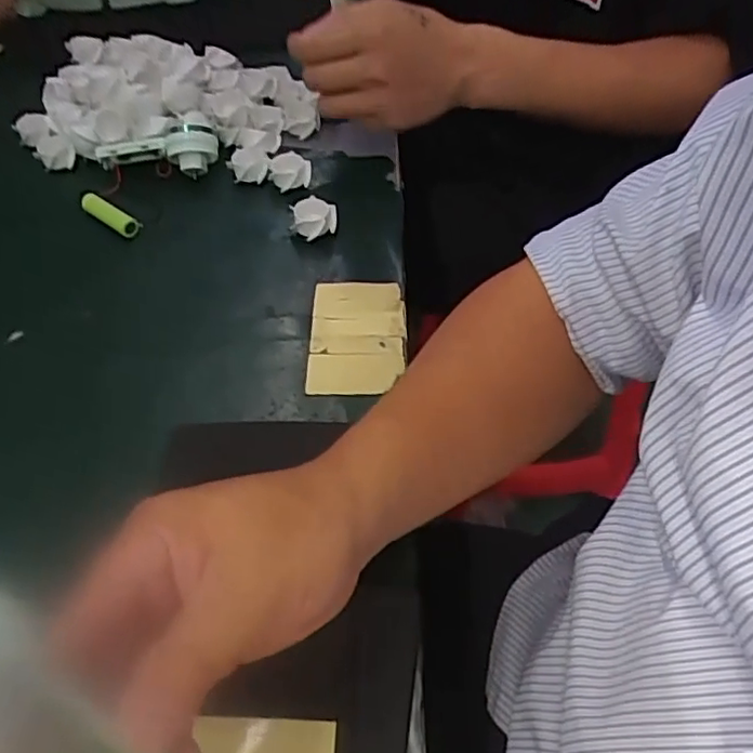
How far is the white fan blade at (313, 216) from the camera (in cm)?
48.0
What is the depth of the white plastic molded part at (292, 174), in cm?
51.3
